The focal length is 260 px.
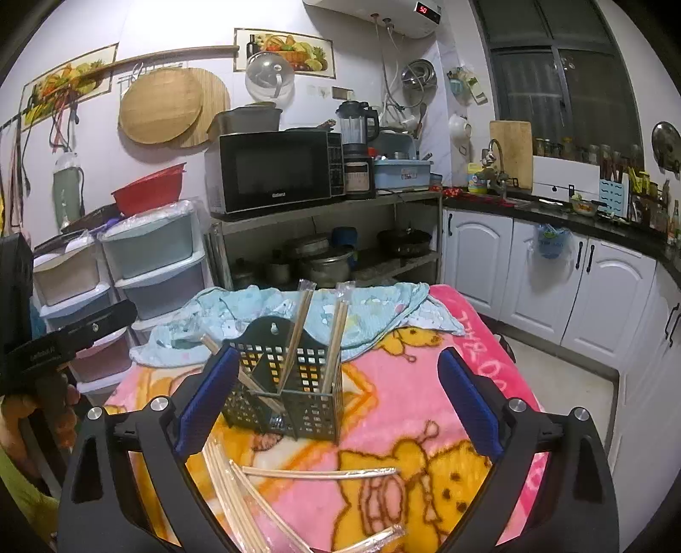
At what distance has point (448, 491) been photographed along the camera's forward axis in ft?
0.697

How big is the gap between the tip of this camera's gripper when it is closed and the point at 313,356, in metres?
0.218

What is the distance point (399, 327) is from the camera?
55.1 centimetres

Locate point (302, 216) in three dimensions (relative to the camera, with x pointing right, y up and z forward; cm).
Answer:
(-12.1, 21.7, 88.0)

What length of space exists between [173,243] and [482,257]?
1404 millimetres

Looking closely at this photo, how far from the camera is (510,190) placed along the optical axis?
1.404m

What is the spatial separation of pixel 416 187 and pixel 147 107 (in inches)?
53.29

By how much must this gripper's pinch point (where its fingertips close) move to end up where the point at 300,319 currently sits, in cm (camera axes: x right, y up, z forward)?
(-4.7, -1.3, 18.5)

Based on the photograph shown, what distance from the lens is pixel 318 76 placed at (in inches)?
43.24

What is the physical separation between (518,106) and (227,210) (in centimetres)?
202.4

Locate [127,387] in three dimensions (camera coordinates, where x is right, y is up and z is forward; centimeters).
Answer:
(-44.1, -22.7, 37.9)

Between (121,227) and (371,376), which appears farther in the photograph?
(121,227)

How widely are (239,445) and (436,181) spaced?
60.46 inches

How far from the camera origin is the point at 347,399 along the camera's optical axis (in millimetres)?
380

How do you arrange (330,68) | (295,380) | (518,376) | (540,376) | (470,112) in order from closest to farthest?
1. (295,380)
2. (518,376)
3. (540,376)
4. (330,68)
5. (470,112)

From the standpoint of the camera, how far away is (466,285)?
4.552 feet

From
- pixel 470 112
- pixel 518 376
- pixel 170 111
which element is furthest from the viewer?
pixel 470 112

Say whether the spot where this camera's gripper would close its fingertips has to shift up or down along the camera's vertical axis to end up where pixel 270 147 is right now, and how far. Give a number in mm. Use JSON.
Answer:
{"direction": "up", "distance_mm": 465}

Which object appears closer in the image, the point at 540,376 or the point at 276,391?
the point at 276,391

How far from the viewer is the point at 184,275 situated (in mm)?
759

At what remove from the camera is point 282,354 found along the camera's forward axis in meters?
0.343

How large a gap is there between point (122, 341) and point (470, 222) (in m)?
1.660

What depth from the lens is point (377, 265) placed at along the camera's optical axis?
1.307 meters

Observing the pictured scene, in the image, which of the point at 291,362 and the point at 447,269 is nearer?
the point at 291,362

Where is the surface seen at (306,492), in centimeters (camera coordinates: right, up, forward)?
(-3.8, -25.5, 23.4)

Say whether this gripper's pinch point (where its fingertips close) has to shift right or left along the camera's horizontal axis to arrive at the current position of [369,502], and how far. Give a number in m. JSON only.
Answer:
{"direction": "right", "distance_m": 0.035}

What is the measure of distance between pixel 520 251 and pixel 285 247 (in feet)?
3.696
